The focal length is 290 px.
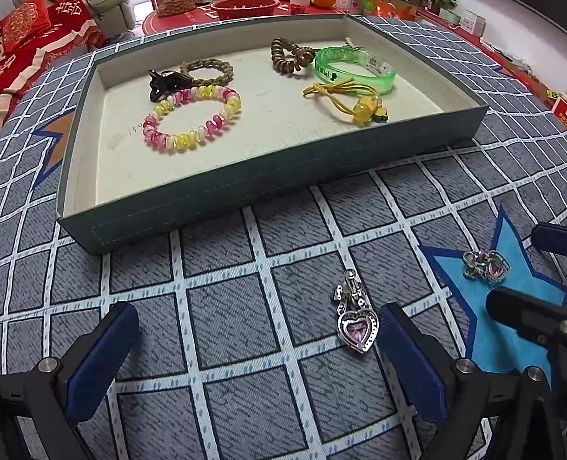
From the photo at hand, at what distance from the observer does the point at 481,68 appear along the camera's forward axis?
1.011ft

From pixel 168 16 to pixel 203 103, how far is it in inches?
37.24

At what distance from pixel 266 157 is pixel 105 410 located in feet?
0.439

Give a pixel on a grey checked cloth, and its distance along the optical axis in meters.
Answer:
(235, 406), 0.096 meters

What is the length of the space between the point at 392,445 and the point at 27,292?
0.200 meters

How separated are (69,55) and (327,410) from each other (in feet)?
6.211

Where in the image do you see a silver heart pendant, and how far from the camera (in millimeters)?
[356, 318], 115 millimeters

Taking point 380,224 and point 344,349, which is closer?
point 344,349

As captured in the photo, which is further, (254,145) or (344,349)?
(254,145)

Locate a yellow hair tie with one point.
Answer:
[352, 102]

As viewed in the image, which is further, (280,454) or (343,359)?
(343,359)

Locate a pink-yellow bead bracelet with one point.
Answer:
(191, 119)

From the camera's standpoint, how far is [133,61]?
21.8 cm

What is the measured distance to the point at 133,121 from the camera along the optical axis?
188 millimetres

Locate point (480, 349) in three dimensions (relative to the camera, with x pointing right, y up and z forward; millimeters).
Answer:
(98, -59, 108)

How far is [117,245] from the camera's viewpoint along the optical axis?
12.8cm

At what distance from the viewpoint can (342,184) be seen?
6.29 inches

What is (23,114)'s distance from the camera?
0.217 metres

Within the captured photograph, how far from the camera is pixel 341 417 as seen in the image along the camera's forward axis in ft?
0.310

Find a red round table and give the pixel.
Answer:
(192,21)

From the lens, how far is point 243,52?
25.4 centimetres

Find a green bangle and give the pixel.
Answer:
(354, 69)

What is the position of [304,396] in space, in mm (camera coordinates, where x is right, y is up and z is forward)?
(10, -65, 99)
